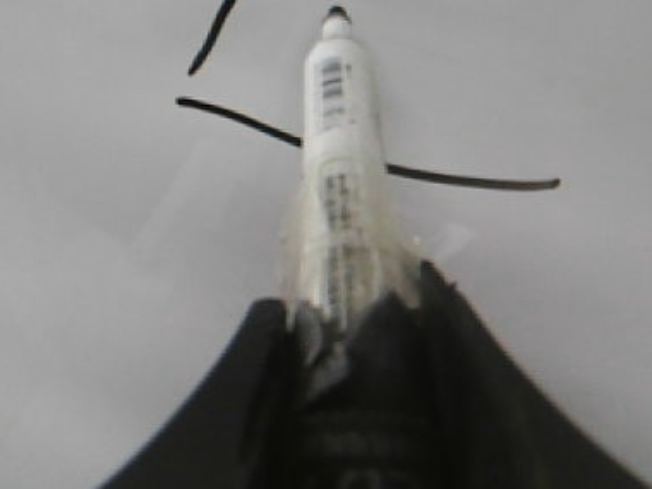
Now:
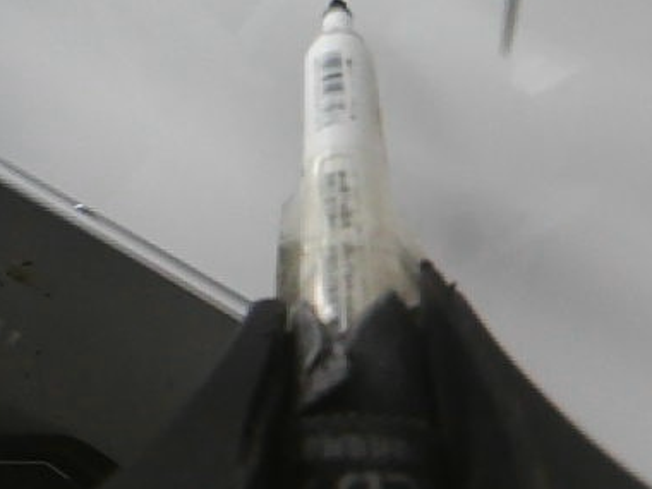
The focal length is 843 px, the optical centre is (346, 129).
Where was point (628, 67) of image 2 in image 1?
hidden
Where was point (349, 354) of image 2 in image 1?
on the gripper
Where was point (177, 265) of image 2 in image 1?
out of view
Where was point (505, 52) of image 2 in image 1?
hidden
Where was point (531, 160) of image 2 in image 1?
hidden
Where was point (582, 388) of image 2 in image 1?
out of view
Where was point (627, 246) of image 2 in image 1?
hidden
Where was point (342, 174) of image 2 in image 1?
moved
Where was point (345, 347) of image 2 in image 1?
on the gripper
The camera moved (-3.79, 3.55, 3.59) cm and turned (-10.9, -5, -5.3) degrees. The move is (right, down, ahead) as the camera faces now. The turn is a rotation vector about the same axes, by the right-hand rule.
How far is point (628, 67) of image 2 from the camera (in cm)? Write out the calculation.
Match in image 1: hidden, so can't triangulate
Estimated depth ≈ 23.2 cm
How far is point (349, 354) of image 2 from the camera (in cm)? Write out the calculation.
Match in image 1: it moves with the camera, so can't triangulate
Estimated depth ≈ 9.5 cm
